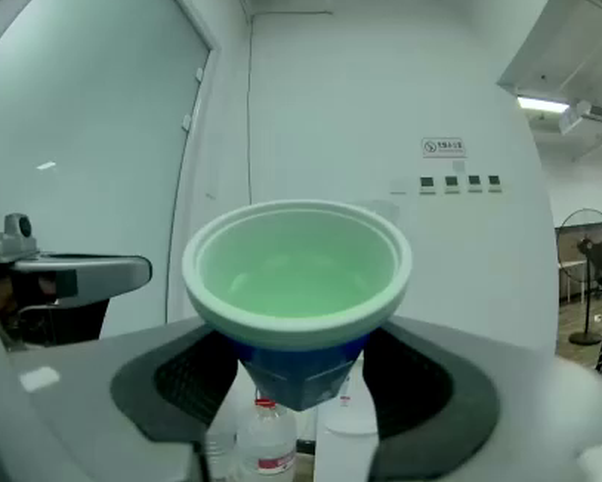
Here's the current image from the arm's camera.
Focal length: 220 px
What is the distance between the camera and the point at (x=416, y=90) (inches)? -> 42.5
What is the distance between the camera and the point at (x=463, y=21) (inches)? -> 40.3
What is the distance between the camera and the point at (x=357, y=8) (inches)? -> 46.4
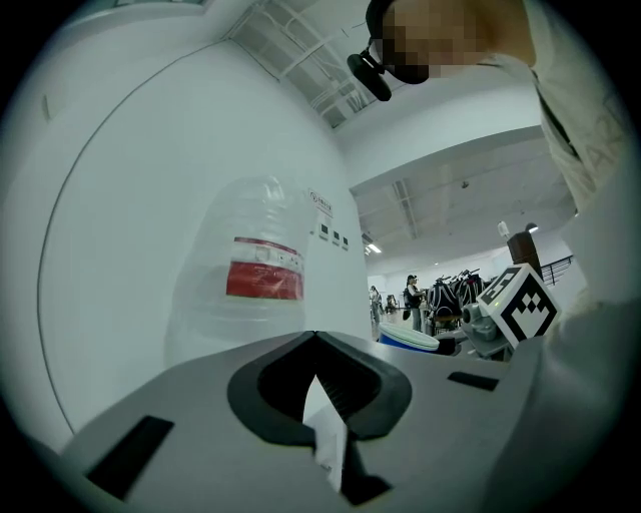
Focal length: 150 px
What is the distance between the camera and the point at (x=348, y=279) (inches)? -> 42.0
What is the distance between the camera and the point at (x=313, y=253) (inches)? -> 31.4
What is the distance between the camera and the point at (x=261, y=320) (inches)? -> 9.5
